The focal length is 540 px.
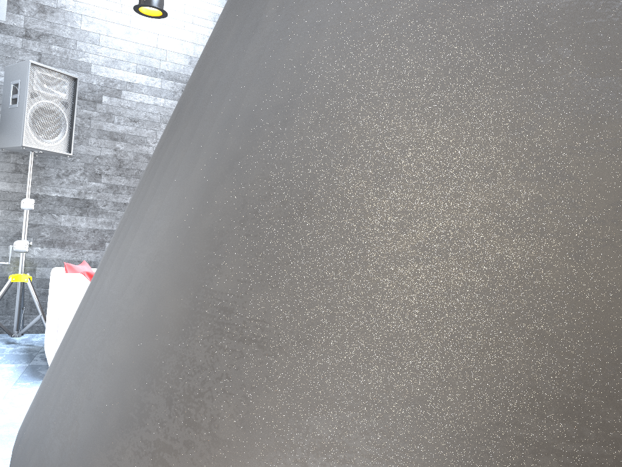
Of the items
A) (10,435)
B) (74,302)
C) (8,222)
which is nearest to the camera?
(10,435)

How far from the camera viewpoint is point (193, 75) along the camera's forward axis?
1.33ft

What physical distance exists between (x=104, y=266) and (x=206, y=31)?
226 inches

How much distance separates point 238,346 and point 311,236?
0.05 m

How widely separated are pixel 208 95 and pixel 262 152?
0.10m

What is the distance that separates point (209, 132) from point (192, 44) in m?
5.69

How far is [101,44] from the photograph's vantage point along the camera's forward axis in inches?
201

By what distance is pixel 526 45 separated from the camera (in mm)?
186

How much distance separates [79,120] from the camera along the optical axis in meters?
5.04

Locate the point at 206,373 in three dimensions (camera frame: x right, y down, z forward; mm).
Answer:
(-41, 55, 210)

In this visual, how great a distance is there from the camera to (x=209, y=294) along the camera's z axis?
0.23m

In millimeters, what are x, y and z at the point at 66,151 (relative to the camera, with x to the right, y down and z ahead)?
(-2073, -688, 4567)

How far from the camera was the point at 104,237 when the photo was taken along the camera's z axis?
5.19m

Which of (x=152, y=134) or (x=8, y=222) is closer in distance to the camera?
(x=8, y=222)

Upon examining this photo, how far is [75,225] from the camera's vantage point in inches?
199

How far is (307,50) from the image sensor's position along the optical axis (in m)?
0.26

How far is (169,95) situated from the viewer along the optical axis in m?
5.44

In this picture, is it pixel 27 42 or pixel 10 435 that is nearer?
pixel 10 435

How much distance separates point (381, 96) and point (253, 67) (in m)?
0.11

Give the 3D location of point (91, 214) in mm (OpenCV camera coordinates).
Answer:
(-2090, -171, 5127)

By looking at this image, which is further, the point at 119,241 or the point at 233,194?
the point at 119,241

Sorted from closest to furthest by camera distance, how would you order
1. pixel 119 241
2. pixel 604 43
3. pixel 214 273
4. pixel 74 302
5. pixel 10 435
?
pixel 604 43, pixel 214 273, pixel 119 241, pixel 10 435, pixel 74 302

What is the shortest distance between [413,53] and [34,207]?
5.33 m
